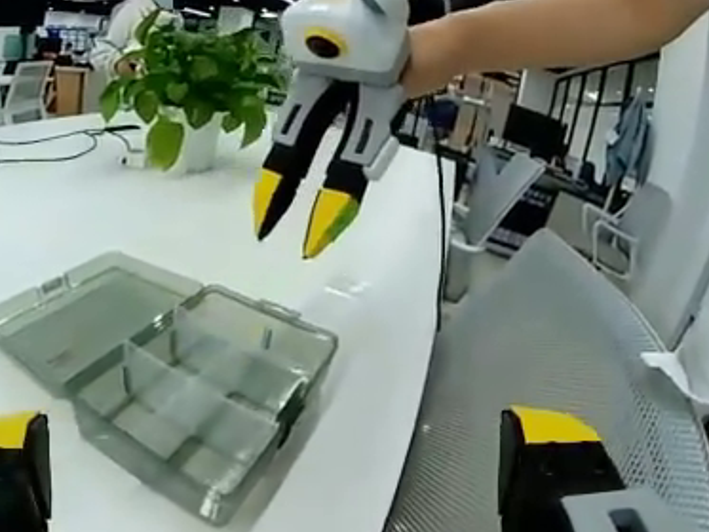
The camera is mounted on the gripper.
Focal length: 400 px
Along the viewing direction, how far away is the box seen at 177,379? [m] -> Approx. 0.208 m.
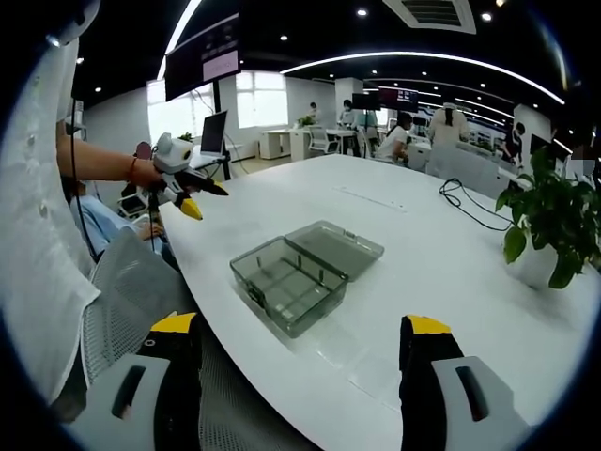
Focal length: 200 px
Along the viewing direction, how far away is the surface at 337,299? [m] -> Approx. 0.274 m.
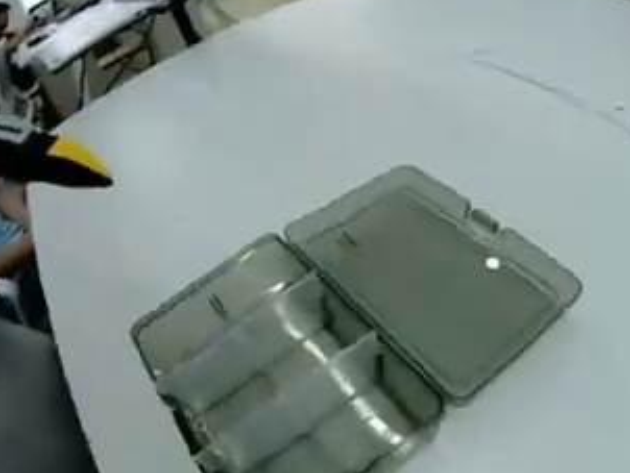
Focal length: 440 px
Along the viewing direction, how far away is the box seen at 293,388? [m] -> Approx. 0.206 m.
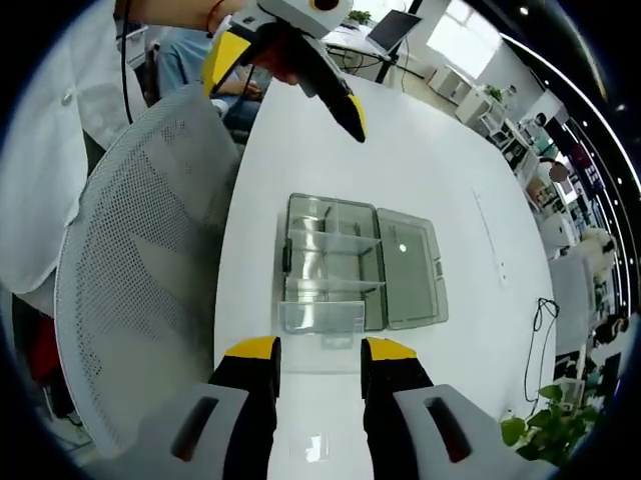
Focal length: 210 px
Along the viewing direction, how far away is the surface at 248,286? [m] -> Approx. 0.240 m.
